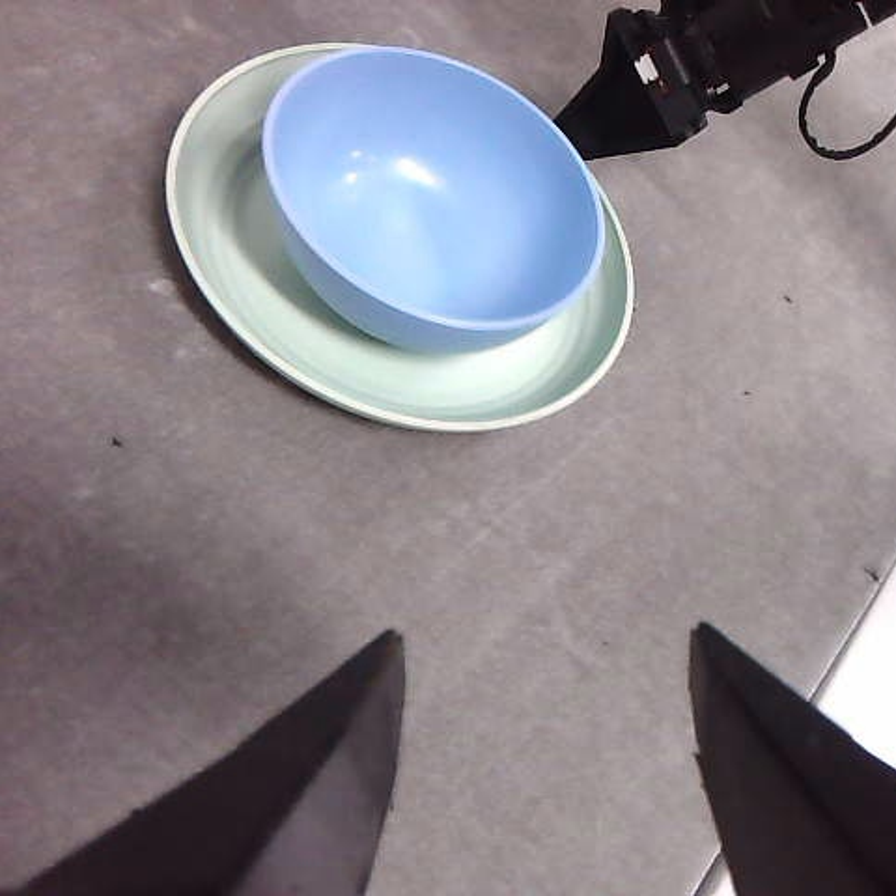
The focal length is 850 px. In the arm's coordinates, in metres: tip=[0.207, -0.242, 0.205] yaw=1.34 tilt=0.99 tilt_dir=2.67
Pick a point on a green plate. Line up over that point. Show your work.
Green plate: pixel (499, 383)
Spot straight below the gripper: (352, 848)
Offset right in the image ≈ 0.037 m
Offset up in the image ≈ 0.183 m
Image right, in the arm's axes = (cos(yaw), sin(yaw)) = (cos(1.34), sin(1.34)) = (0.229, 0.973)
Image up, in the arm's axes = (-sin(yaw), cos(yaw)) = (-0.973, 0.229)
Move = offset right × image right + offset up × image up = 0.037 × (0.229, 0.973) + 0.183 × (-0.973, 0.229) = (-0.170, 0.078) m
Goal = tip + move = (0.207, -0.242) + (-0.170, 0.078) = (0.037, -0.164) m
Length of the move = √((-0.170)² + 0.078²) = 0.187 m
Already lined up (within 0.02 m)? 0.187 ≥ 0.02, so no
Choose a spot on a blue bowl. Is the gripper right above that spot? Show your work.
Blue bowl: pixel (435, 198)
Spot straight below the gripper: (352, 848)
Offset right in the image ≈ 0.000 m
Offset up in the image ≈ 0.273 m
Image right, in the arm's axes = (cos(yaw), sin(yaw)) = (cos(1.34), sin(1.34)) = (0.229, 0.973)
Image up, in the arm's axes = (-sin(yaw), cos(yaw)) = (-0.973, 0.229)
Move = offset right × image right + offset up × image up = 0.000 × (0.229, 0.973) + 0.273 × (-0.973, 0.229) = (-0.266, 0.063) m
Goal = tip + move = (0.207, -0.242) + (-0.266, 0.063) = (-0.059, -0.179) m
Length of the move = √((-0.266)² + 0.063²) = 0.273 m
Lined up (within 0.02 m)? 0.273 ≥ 0.02, so no
